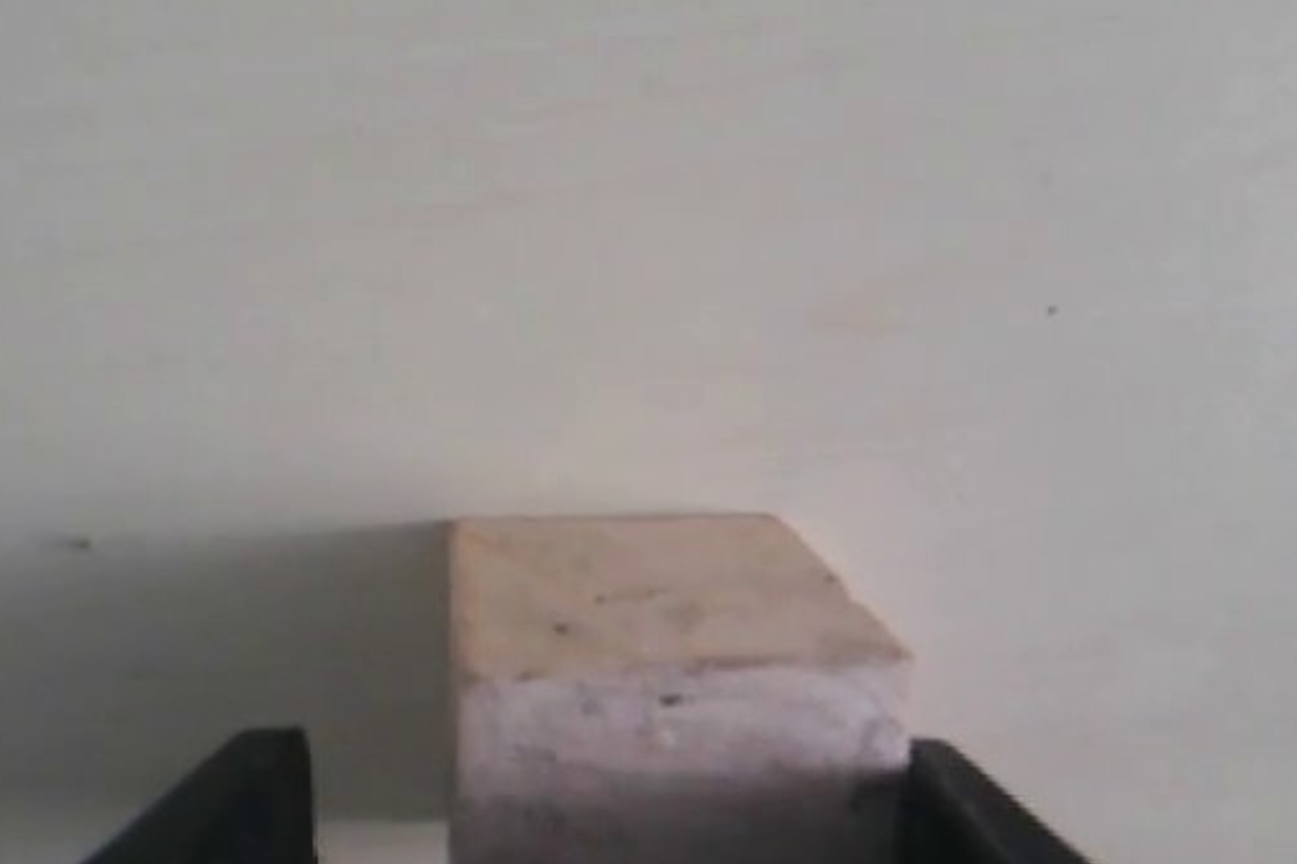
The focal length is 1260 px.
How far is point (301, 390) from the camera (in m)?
0.135
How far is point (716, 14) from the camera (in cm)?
13.0
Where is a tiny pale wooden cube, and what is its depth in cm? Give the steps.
Pixel: (685, 742)
Edges: (454, 790), (893, 790)
Apparent size = 893 - 454 = 439 px
True size ~ 3.8 cm
Distance = focal length * true size / apparent size = 1260 * 3.8 / 439 = 10.9 cm
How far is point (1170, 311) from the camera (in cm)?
14.7
